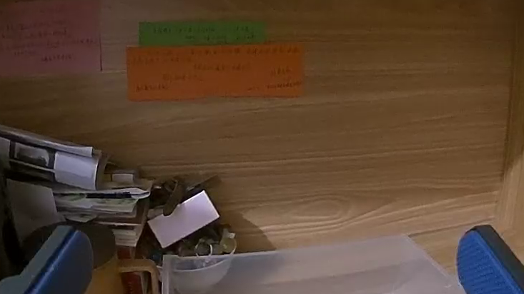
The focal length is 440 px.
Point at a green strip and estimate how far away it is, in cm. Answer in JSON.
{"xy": [154, 31], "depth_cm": 48.1}
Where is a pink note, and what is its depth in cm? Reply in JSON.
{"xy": [54, 35], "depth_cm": 45.6}
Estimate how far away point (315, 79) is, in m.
0.529
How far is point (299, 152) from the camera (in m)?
0.541
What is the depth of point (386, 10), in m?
0.531
